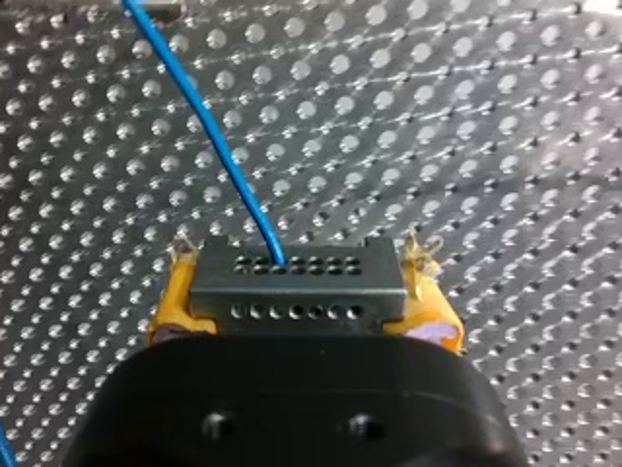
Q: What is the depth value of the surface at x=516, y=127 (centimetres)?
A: 31.1 centimetres.
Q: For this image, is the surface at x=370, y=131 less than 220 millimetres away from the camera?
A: No.
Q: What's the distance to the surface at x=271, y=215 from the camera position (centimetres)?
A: 34.2 centimetres.
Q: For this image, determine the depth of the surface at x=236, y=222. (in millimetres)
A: 346 millimetres.
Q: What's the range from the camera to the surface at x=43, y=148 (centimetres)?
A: 34.3 centimetres.
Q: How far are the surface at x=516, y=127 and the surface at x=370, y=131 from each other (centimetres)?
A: 7.6 centimetres.
